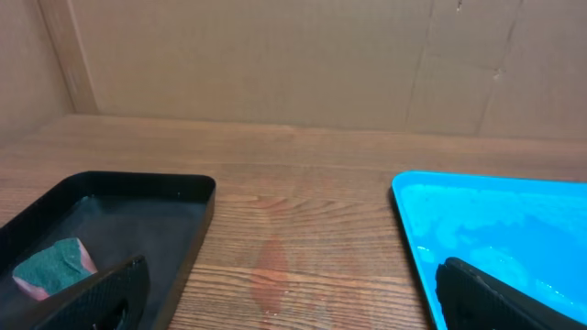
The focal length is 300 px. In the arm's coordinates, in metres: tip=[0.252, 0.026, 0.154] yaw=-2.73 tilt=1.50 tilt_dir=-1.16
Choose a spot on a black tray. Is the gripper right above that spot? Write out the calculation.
Black tray: at (133, 214)
Going straight down, the gripper lands: below the picture
Gap right in the picture ≈ -0.190 m
Gap up in the picture ≈ 0.216 m
Picture right, in the arm's axes = (cos(yaw), sin(yaw)) = (cos(-2.73), sin(-2.73)) = (-0.916, -0.400)
Picture up, in the arm's axes = (-sin(yaw), cos(yaw)) = (0.400, -0.916)
Move = gap right * picture right + gap up * picture up = -0.190 * (-0.916, -0.400) + 0.216 * (0.400, -0.916) = (0.260, -0.122) m
Target = tip + move = (0.252, 0.026) + (0.260, -0.122) = (0.512, -0.096) m
Distance to move = sqrt(0.260^2 + (-0.122)^2) = 0.287 m
Lined up (within 0.02 m)? 0.287 >= 0.02, so no
